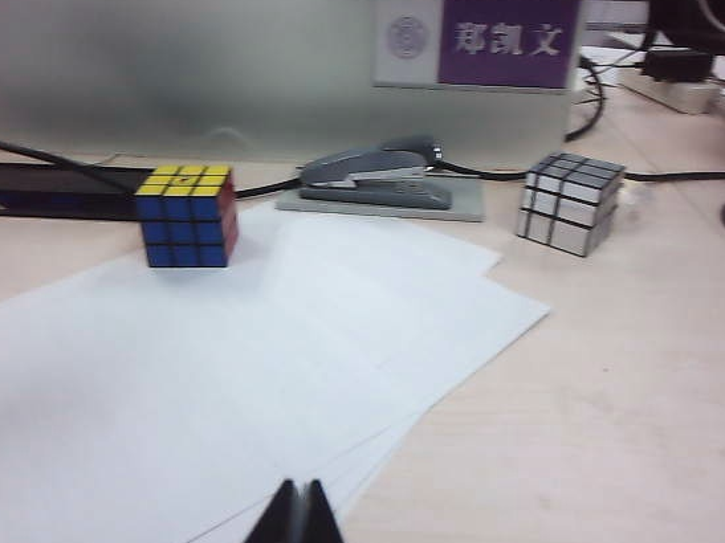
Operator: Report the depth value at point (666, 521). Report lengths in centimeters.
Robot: 26.8 centimeters
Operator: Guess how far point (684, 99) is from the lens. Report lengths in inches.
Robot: 31.2 inches
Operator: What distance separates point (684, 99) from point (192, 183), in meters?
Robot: 0.673 meters
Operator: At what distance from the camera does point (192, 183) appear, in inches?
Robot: 16.8 inches
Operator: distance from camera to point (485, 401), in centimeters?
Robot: 32.8 centimeters
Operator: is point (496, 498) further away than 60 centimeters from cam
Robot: no
